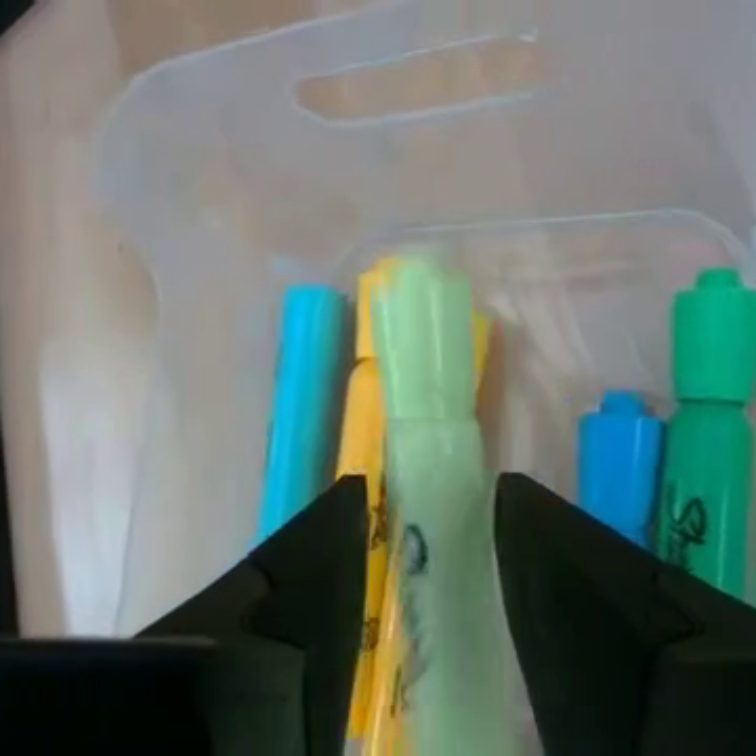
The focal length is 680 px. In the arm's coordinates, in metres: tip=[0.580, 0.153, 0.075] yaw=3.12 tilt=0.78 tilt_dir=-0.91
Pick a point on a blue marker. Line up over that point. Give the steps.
Blue marker: pixel (618, 429)
Going straight down, the gripper lands at: (573, 517)
Gap right in the image ≈ 0.019 m
Gap up in the image ≈ 0.017 m
Image right, in the arm's axes = (cos(yaw), sin(yaw)) = (cos(3.12), sin(3.12)) = (-1.000, 0.022)
Image up, in the arm's axes = (-sin(yaw), cos(yaw)) = (-0.022, -1.000)
Move = gap right × image right + gap up × image up = 0.019 × (-1.000, 0.022) + 0.017 × (-0.022, -1.000) = (-0.019, -0.017) m
Target = tip + move = (0.580, 0.153) + (-0.019, -0.017) = (0.561, 0.136) m
Length of the move = √((-0.019)² + (-0.017)²) = 0.025 m
Lined up to begin with (within 0.02 m)? 0.025 ≥ 0.02, so no
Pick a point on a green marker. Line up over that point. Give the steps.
Green marker: pixel (717, 307)
Going straight down, the gripper lands at: (573, 517)
Gap right in the image ≈ 0.040 m
Gap up in the image ≈ 0.040 m
Image right, in the arm's axes = (cos(yaw), sin(yaw)) = (cos(3.12), sin(3.12)) = (-1.000, 0.022)
Image up, in the arm's axes = (-sin(yaw), cos(yaw)) = (-0.022, -1.000)
Move = gap right × image right + gap up × image up = 0.040 × (-1.000, 0.022) + 0.040 × (-0.022, -1.000) = (-0.041, -0.039) m
Target = tip + move = (0.580, 0.153) + (-0.041, -0.039) = (0.539, 0.114) m
Length of the move = √((-0.041)² + (-0.039)²) = 0.057 m
Lined up to begin with (within 0.02 m)? 0.057 ≥ 0.02, so no
